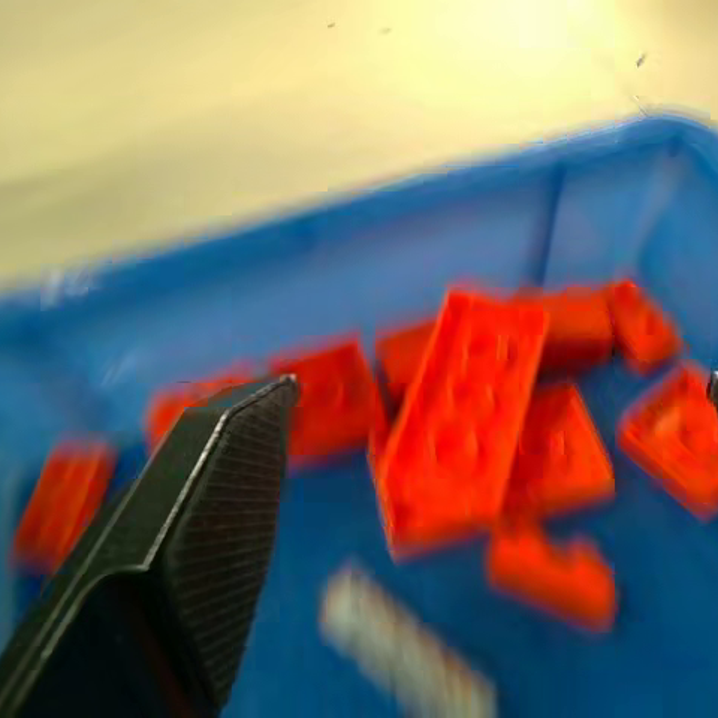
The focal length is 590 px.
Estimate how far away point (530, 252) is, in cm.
19.1
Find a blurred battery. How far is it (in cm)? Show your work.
Location: (395, 645)
Edge pixels: (380, 685), (428, 630)
Size in pixels = √((428 - 380)² + (685 - 630)²) = 73 px
Real size ≈ 1.8 cm
Depth = focal length · real size / size in pixels = 590 · 1.8 / 73 = 14.5 cm
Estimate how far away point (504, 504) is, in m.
0.156
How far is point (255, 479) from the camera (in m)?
0.079
